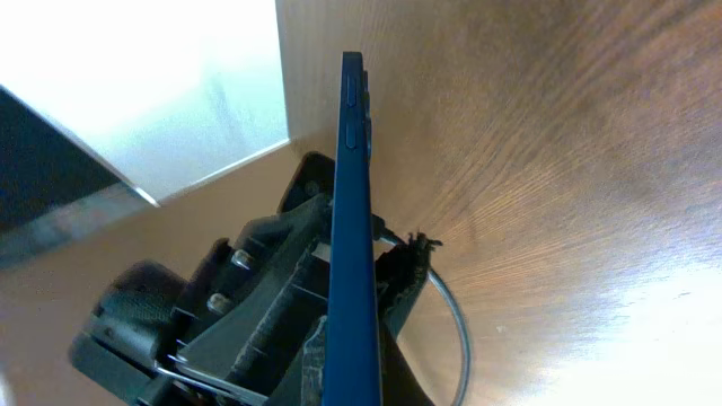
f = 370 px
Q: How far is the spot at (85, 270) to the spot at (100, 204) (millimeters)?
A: About 154 millimetres.
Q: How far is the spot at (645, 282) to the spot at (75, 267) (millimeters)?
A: About 1016 millimetres.
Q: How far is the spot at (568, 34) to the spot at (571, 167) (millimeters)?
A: About 76 millimetres.
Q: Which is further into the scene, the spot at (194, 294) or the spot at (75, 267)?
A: The spot at (75, 267) is the more distant one.
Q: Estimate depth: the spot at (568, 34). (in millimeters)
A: 184 millimetres or so.
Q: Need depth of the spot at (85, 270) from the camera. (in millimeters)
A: Its depth is about 821 millimetres.
